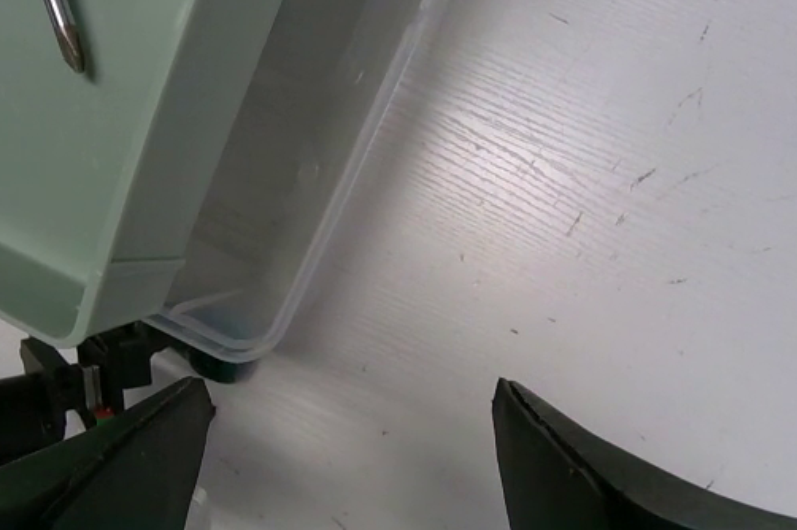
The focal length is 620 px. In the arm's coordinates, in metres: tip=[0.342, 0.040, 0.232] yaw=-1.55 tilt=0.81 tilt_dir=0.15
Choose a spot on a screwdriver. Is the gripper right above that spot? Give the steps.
Screwdriver: pixel (61, 19)
Where the gripper would land: (419, 320)
Error right in the image: about -0.086 m
Error up in the image: about 0.099 m
Image right, in the arm's axes = (cos(yaw), sin(yaw)) = (cos(-1.55), sin(-1.55)) = (0.021, -1.000)
Image up, in the arm's axes = (-sin(yaw), cos(yaw)) = (1.000, 0.021)
Move = error right * image right + error up * image up = -0.086 * (0.021, -1.000) + 0.099 * (1.000, 0.021) = (0.097, 0.088) m
New position = tip + move = (0.342, 0.040) + (0.097, 0.088) = (0.439, 0.128) m
Length of the move = sqrt(0.097^2 + 0.088^2) = 0.131 m
Lined up (within 0.02 m)? 0.131 >= 0.02, so no
